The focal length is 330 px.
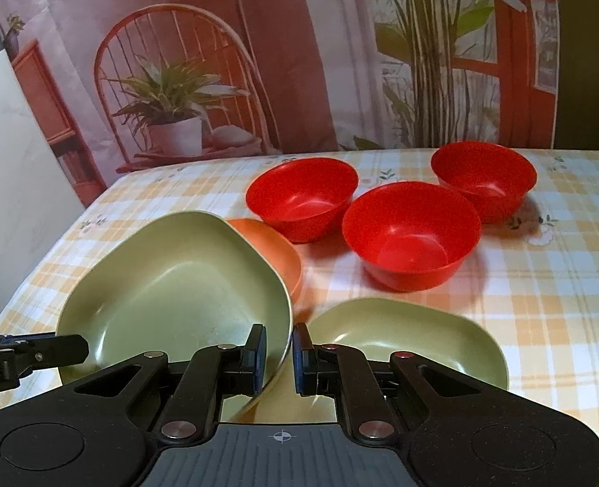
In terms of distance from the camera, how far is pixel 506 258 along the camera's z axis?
28.0cm

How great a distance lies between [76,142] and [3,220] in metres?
0.434

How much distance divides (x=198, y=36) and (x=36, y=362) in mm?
576

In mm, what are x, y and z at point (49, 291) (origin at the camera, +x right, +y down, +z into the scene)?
(-371, 70, 395)

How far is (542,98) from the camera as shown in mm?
401

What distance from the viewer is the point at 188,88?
58.8cm

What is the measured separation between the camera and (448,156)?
0.354 meters

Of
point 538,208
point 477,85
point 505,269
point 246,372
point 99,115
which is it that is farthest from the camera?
point 99,115

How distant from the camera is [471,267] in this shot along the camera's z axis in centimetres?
28.3

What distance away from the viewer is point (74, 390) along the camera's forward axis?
0.194 feet

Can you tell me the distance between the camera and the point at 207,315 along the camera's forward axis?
184mm

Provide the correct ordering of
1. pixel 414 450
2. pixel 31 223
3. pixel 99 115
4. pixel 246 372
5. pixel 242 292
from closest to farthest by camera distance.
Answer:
pixel 414 450, pixel 246 372, pixel 242 292, pixel 99 115, pixel 31 223

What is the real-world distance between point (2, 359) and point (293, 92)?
0.569 metres

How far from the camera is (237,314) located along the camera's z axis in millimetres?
181

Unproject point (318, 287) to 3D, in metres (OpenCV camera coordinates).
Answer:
(0.018, 0.040, 0.309)

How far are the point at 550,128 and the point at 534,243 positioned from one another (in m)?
0.302

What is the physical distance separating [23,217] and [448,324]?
126.6 centimetres

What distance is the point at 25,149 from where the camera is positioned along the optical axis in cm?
82.8

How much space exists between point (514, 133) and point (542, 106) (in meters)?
0.073

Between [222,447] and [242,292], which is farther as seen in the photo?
[242,292]

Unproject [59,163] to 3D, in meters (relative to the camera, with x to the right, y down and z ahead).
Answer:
(-0.755, -0.262, 0.846)

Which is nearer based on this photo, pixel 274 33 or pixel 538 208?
pixel 538 208

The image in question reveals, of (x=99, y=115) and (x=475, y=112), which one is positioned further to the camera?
(x=99, y=115)
